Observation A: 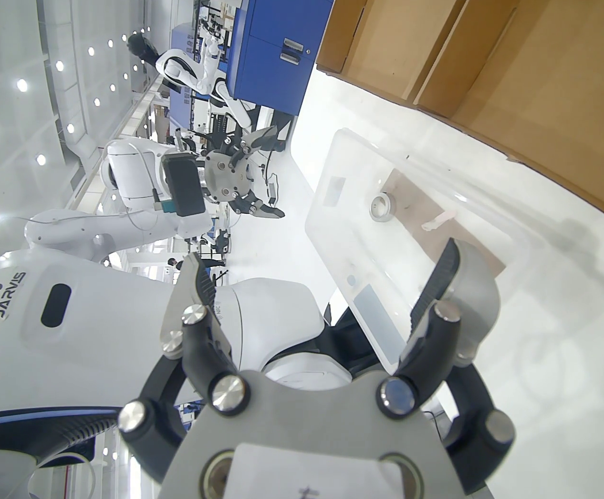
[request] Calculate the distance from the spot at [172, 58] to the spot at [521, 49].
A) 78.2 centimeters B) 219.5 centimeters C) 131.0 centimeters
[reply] B
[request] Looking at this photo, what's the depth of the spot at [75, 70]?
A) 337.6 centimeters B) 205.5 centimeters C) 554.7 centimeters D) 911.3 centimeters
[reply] A
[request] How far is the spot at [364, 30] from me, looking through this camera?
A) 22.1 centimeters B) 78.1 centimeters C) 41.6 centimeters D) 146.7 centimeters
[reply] C
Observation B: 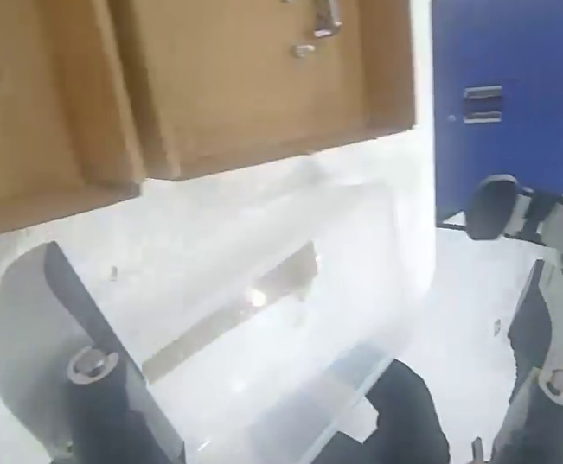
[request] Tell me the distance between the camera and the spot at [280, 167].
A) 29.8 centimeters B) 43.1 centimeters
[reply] B
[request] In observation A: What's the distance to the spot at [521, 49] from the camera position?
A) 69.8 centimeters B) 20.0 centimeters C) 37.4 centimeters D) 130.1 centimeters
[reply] B
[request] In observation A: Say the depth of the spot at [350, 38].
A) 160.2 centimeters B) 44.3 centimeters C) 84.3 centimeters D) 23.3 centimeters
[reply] B
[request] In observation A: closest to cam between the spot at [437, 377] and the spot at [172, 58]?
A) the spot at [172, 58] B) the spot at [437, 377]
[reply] B
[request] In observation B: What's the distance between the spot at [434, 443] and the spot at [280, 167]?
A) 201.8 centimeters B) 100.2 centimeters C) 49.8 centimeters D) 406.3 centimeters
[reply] B
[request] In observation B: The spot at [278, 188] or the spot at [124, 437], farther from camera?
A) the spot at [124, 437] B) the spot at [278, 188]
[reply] B
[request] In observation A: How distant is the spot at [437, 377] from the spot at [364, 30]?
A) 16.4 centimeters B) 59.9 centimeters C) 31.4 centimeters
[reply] B
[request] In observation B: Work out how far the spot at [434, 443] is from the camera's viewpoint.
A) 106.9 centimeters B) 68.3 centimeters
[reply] A
